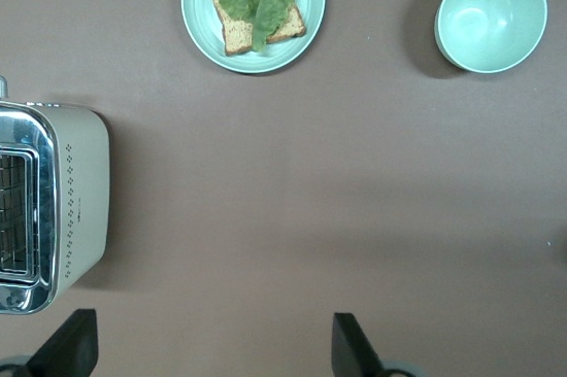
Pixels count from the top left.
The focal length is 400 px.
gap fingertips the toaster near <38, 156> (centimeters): 36.2
